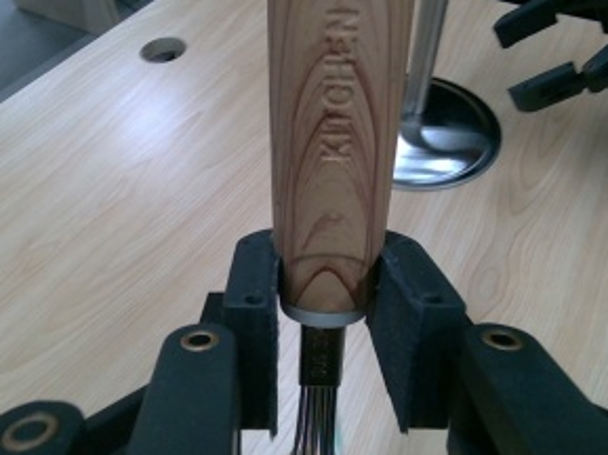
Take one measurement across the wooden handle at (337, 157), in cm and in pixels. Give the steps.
True size: about 2.2 cm
Opposite edges: (272, 157), (392, 157)
Size in pixels = 392 - 272 = 120 px
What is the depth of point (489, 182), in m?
0.345
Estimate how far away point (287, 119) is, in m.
0.082
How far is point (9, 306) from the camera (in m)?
0.306
